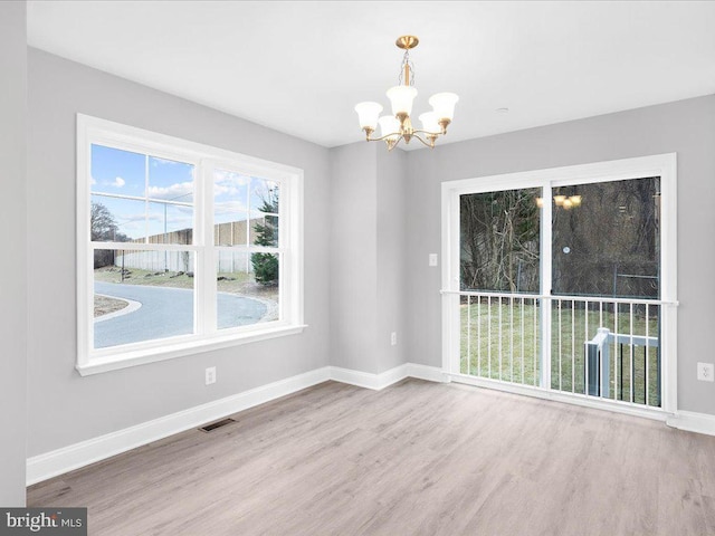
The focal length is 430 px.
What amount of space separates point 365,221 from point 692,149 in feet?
8.64

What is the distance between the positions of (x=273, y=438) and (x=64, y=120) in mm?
2412

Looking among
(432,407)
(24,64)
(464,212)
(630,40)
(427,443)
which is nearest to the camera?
(24,64)

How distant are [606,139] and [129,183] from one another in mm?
3679

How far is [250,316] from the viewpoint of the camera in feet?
12.6

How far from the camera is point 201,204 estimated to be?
3.38 m

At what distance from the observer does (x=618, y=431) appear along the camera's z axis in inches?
122

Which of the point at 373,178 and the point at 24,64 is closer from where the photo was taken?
the point at 24,64

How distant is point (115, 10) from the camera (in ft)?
6.78

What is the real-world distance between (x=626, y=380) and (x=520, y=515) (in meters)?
2.05

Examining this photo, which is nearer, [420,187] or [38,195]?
[38,195]

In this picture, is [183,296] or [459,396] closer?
[183,296]

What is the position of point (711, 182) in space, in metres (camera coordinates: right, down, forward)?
(2.55, -0.62, 3.08)

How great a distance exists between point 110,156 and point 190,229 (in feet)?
2.44

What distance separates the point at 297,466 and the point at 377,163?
109 inches

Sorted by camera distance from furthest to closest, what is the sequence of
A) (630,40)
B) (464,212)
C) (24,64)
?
(464,212) → (630,40) → (24,64)

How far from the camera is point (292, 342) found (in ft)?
13.3

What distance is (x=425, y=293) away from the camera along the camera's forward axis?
451cm

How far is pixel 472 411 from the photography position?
11.6 feet

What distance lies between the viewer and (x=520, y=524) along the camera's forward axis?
205cm

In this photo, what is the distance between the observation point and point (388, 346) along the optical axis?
14.2 ft

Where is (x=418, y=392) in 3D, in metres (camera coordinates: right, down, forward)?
(0.58, 1.18, 4.05)

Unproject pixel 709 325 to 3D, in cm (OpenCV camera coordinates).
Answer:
(255, 42, 310)
